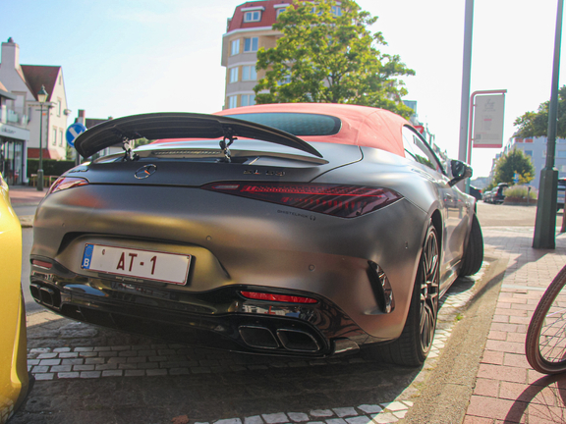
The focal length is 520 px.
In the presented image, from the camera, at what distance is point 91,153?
9.27ft

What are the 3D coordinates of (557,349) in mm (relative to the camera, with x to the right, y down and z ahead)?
(1367, 687, 2589)

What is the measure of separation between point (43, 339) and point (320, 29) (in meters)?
27.1

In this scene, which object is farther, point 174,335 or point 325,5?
point 325,5

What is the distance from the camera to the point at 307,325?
203 cm

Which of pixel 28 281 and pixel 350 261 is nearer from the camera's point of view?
pixel 350 261

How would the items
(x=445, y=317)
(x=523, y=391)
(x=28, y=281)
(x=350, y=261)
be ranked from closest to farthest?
(x=350, y=261) → (x=523, y=391) → (x=445, y=317) → (x=28, y=281)

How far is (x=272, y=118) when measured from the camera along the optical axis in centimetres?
317

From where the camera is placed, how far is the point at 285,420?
6.86ft

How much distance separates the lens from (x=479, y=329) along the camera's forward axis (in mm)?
3515

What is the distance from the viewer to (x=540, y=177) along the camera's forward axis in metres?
8.49

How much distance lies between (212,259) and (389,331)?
0.84 meters

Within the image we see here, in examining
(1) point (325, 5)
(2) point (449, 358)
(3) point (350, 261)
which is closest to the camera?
(3) point (350, 261)

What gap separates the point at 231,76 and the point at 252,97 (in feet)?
15.6

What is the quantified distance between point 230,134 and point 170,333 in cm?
91

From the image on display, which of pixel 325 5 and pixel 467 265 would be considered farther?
pixel 325 5

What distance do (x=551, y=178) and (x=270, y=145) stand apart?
729 centimetres

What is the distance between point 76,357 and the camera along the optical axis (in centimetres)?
273

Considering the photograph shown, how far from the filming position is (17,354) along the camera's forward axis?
169 centimetres

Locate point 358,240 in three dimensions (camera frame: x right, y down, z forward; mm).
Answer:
(298, 115, 2058)

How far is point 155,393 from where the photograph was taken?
7.60 ft

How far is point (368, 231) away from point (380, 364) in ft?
3.61

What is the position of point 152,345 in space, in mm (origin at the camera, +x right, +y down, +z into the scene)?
(-755, 777, 2993)
